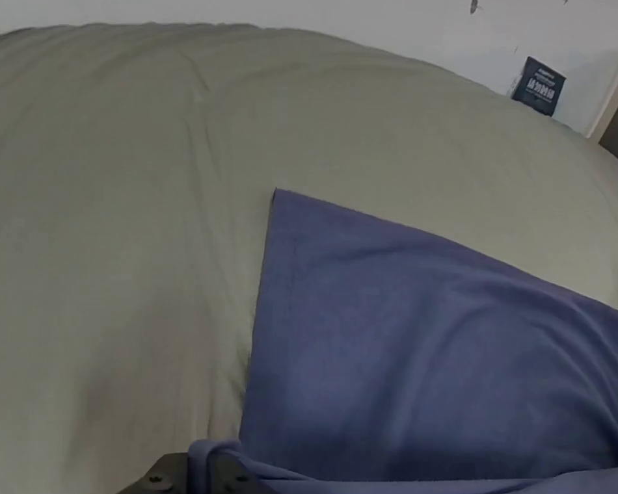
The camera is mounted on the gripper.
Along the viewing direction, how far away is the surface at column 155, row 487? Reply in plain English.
Along the camera's viewing axis, the surface at column 155, row 487 is 72 mm out.
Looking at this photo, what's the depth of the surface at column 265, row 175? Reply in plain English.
Measured from the camera, the surface at column 265, row 175 is 313 mm away.
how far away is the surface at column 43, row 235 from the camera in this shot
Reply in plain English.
The distance between the lens and the surface at column 43, row 235 is 210 mm.
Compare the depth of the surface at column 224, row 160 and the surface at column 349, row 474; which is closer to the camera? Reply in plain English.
Between the surface at column 224, row 160 and the surface at column 349, row 474, the one that comes first in depth is the surface at column 349, row 474.
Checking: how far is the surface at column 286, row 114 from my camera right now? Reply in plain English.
The surface at column 286, row 114 has a depth from the camera of 405 mm.
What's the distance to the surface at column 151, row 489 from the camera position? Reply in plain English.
The surface at column 151, row 489 lies at roughly 71 mm from the camera.
